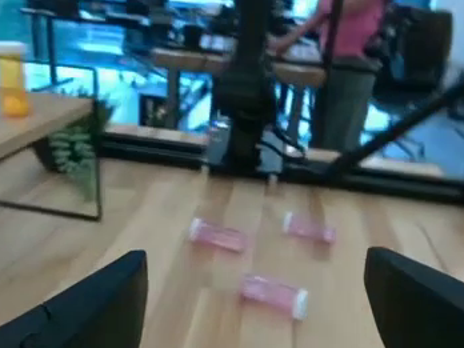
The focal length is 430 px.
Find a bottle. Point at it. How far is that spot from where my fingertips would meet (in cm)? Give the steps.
Where the fingertips would meet: at (256, 269), depth ≈ 11.0 cm
Bottle: at (8, 50), depth ≈ 35.6 cm
Forward = object depth - fingertip depth = 35.6 - 11.0 = 24.6 cm
Right of the fingertips ≈ -18.3 cm
Down from the fingertips ≈ -13.8 cm
Straight-line distance = sqrt(forward^2 + right^2 + down^2) = sqrt(24.6^2 + (-18.3)^2 + (-13.8)^2) = 33.6 cm
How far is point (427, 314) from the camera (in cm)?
8.0
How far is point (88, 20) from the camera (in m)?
3.94
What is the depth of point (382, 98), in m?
3.06
